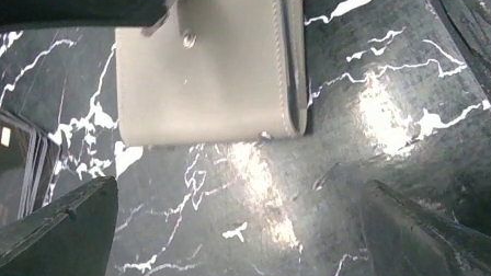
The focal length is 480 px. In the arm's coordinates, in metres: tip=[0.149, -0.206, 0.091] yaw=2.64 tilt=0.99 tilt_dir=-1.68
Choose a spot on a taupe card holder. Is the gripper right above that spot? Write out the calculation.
Taupe card holder: at (213, 84)
Where the gripper would land: (327, 171)
Gap right in the picture ≈ -0.052 m
Gap up in the picture ≈ 0.041 m
Picture right, in the arm's axes = (cos(yaw), sin(yaw)) = (cos(2.64), sin(2.64)) = (-0.877, 0.481)
Picture up, in the arm's axes = (-sin(yaw), cos(yaw)) = (-0.481, -0.877)
Move = gap right × picture right + gap up × picture up = -0.052 × (-0.877, 0.481) + 0.041 × (-0.481, -0.877) = (0.026, -0.061) m
Goal = tip + move = (0.149, -0.206) + (0.026, -0.061) = (0.175, -0.267) m
Distance to move = √(0.026² + (-0.061)²) = 0.066 m
Lined up (within 0.02 m)? 0.066 ≥ 0.02, so no
